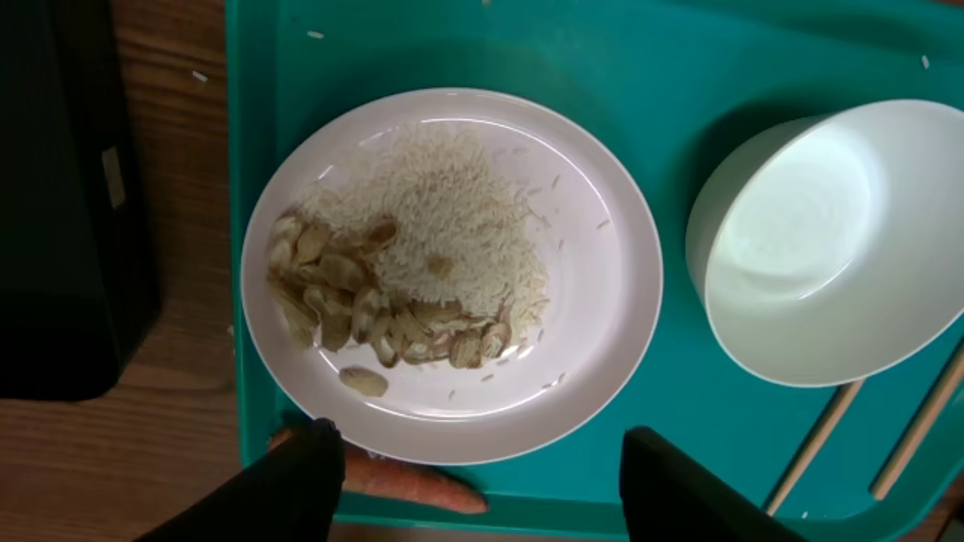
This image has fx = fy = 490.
how much the gripper must go left-right, up-down and front-back for touching the carrot at 380,476, in inches? Just the number. Positive means left and up and forward.
=> +2.2, -5.5, +4.5
how much the gripper must go left-right, up-down and front-back for touching the teal tray at 678,74, in inches? Just the number. Positive means left and up and forward.
=> -3.2, +2.2, +5.9
Relative to my gripper, is the plate at 454,416 on the left or the right?
=> left
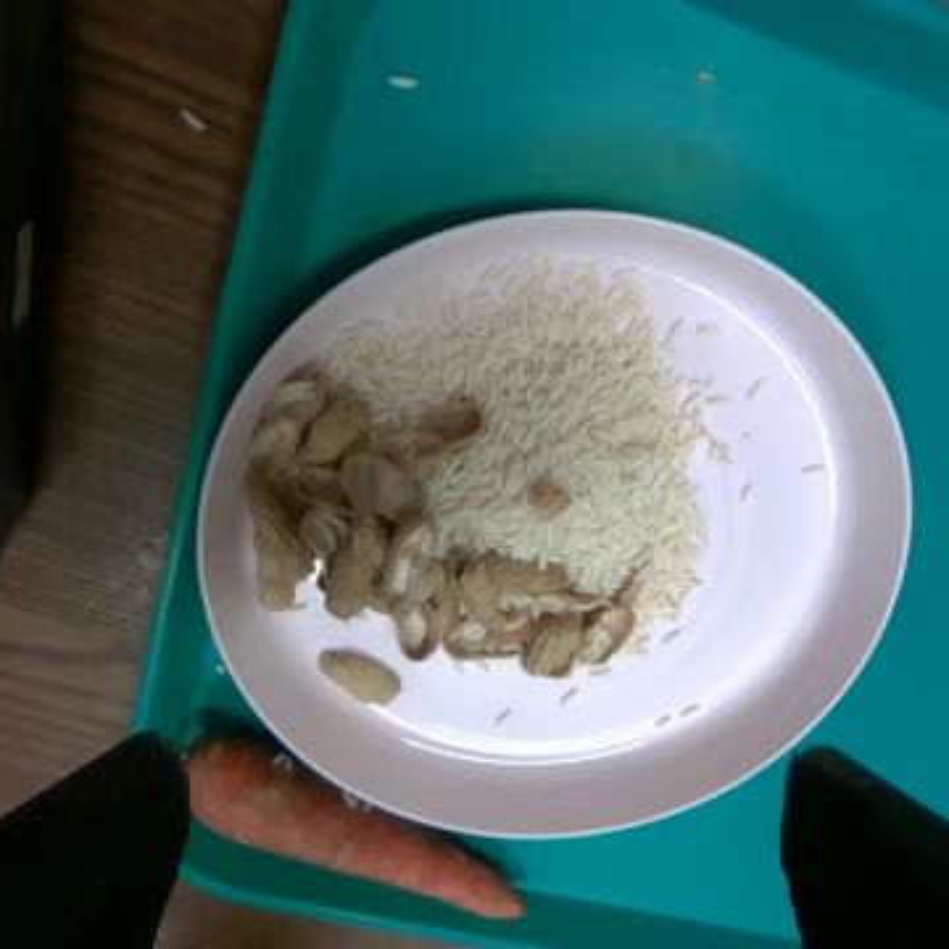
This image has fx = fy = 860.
how much the gripper must go left-right, up-down and front-back for touching the carrot at 264,802, in inches? Just the number. Use signs: + is left and up and forward.
=> +2.6, -5.1, +4.6
Relative to my gripper, is the plate at 604,755 on the left or the right?
=> right
